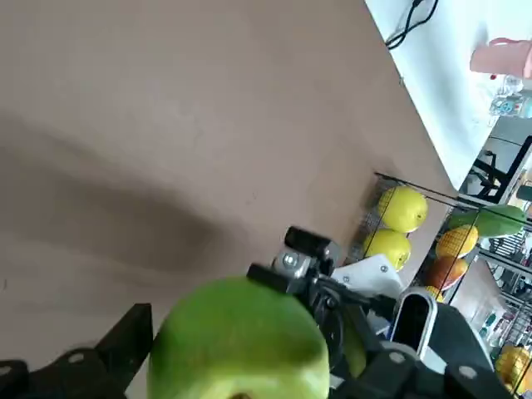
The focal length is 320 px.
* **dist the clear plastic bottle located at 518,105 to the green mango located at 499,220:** 26.6 inches
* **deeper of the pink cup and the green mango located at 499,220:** The pink cup
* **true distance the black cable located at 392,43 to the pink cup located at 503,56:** 17.2 inches
